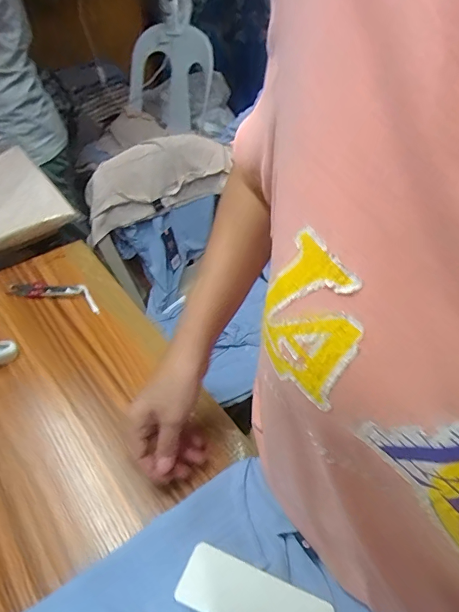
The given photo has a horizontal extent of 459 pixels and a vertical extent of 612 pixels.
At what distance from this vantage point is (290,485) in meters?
0.307

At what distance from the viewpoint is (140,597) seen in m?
0.312

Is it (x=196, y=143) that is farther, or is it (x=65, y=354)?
(x=196, y=143)

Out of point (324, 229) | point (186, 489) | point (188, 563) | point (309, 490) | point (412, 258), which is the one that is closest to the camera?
point (412, 258)

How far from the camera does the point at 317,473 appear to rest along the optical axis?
245 mm

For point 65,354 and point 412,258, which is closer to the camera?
point 412,258

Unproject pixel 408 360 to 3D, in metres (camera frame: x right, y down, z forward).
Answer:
(0.065, 0.020, 0.148)

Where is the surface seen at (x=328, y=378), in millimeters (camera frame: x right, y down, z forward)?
(41, 30, 172)

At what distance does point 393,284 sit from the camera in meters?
0.150

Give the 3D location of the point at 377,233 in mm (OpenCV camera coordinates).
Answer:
(55, -26, 154)

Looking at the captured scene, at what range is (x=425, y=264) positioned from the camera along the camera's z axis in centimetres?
14.2

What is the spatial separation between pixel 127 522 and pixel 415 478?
1.047 feet

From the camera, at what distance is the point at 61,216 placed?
0.647m

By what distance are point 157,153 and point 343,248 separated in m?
0.991

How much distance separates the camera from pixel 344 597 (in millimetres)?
315

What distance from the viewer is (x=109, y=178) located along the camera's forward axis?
1.014 meters

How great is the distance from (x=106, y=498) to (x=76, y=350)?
21.0 cm

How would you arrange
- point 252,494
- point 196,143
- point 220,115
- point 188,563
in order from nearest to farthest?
point 188,563 < point 252,494 < point 196,143 < point 220,115

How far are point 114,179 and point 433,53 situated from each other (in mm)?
967

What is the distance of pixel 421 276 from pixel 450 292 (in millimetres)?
11

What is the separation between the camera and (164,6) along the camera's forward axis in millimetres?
1679

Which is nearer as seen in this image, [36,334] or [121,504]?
[121,504]

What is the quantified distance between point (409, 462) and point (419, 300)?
0.064 meters
